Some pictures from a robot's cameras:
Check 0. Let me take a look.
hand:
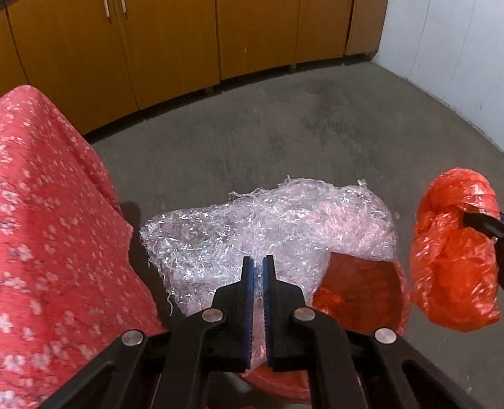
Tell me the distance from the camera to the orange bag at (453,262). 11.4cm
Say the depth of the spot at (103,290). 22.1cm
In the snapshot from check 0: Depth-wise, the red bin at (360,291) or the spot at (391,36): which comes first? the red bin at (360,291)
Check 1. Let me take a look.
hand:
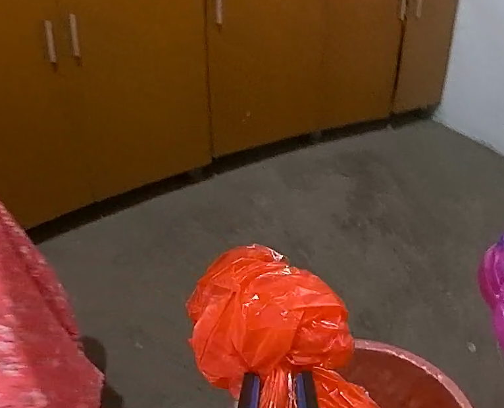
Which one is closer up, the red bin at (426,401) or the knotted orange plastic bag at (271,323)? the knotted orange plastic bag
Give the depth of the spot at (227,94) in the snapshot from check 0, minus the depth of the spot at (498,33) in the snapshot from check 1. -24.2cm
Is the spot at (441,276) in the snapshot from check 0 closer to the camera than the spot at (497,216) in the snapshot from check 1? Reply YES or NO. YES
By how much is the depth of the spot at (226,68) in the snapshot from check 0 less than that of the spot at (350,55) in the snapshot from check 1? 30.1cm
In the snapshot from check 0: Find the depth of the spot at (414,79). 126.3cm
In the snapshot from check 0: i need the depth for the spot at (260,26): 92.4cm
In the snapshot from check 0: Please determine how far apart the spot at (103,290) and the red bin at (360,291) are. 38.1cm
